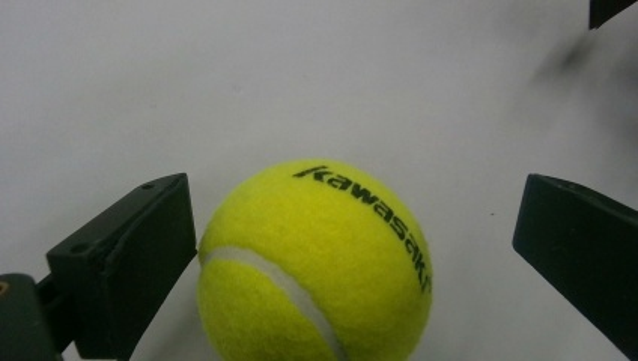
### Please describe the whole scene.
A yellow-green tennis ball with dark Kawasaki lettering sits on a plain pale grey surface. Dark gripper fingers reach in from the left and right sides, and another small dark shape shows in the top right corner.

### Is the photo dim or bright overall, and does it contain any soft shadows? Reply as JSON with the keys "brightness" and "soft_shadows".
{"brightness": "somewhat dim", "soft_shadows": true}

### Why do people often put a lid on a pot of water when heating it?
A lid keeps heat in, so the water boils sooner.

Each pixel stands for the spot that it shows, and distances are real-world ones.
### how far apart the point at (69, 21) and the point at (309, 291)
Round it.
0.17 meters

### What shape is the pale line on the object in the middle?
It is a curved band that arcs across the object.

